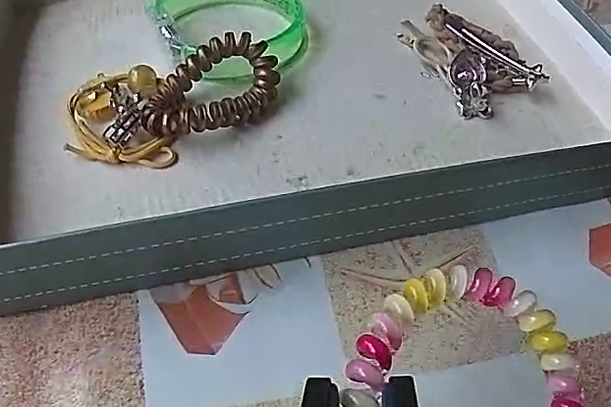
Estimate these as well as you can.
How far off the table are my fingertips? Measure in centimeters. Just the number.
4.8
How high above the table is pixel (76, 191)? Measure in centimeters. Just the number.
0.0
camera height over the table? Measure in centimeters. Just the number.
17.2
